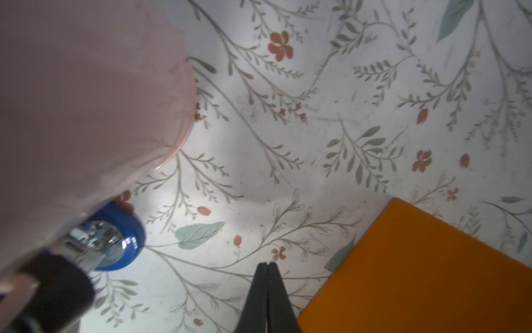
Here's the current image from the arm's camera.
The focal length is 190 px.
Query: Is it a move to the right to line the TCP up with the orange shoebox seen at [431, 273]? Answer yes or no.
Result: Yes
